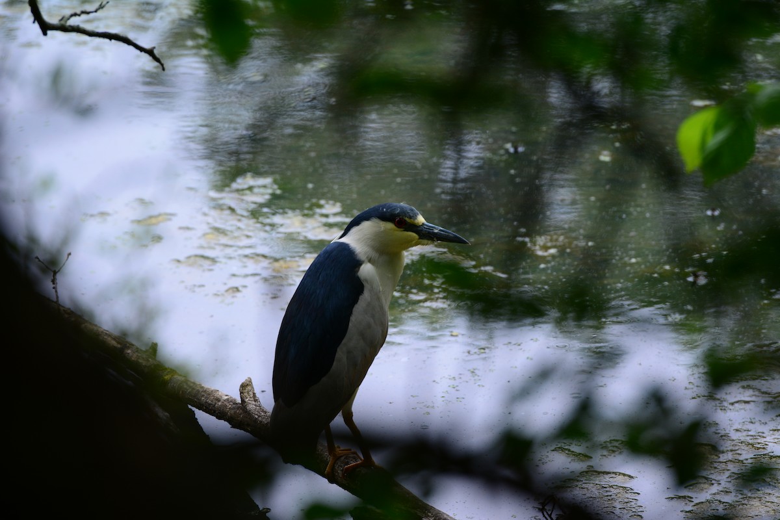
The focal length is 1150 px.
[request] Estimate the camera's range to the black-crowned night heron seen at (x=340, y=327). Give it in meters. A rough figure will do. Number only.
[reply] 1.61
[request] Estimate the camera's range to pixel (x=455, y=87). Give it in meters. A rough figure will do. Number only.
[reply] 1.00
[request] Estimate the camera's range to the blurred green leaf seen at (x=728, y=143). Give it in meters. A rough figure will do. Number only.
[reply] 0.87
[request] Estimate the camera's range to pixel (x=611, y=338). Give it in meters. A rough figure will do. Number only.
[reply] 2.27
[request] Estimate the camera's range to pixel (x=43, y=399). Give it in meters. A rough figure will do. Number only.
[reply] 0.80
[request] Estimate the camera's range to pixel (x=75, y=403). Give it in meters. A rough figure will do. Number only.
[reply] 0.81
